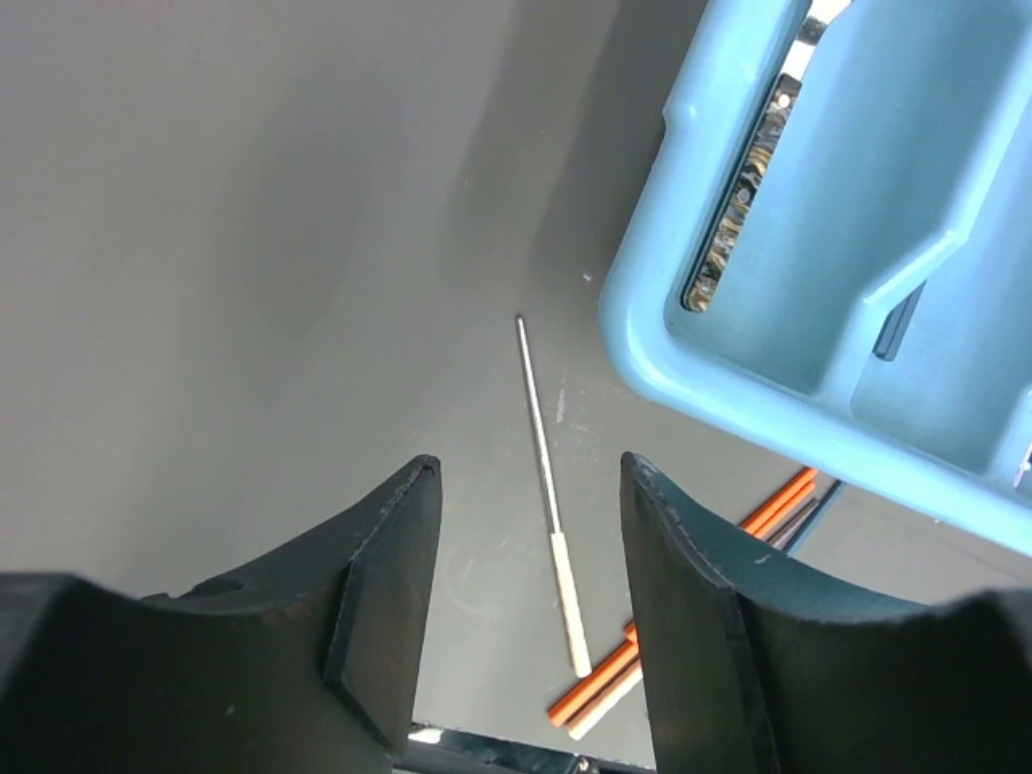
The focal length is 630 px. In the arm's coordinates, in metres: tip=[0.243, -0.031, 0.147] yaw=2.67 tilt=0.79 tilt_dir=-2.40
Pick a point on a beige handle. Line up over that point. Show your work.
Beige handle: at (565, 573)
Going straight down, the gripper lands at: (431, 393)
Error right in the image ≈ 0.063 m
Error up in the image ≈ -0.093 m
Image right, in the arm's axes = (cos(yaw), sin(yaw)) = (cos(2.67), sin(2.67)) = (-0.891, 0.454)
Image up, in the arm's axes = (-sin(yaw), cos(yaw)) = (-0.454, -0.891)
Move = error right · image right + error up · image up = 0.063 · (-0.891, 0.454) + (-0.093) · (-0.454, -0.891) = (-0.014, 0.111) m
New position = tip + move = (0.243, -0.031) + (-0.014, 0.111) = (0.229, 0.080) m
Distance to move = √((-0.014)² + 0.111²) = 0.112 m
Already lined up (within 0.02 m)? 0.112 ≥ 0.02, so no
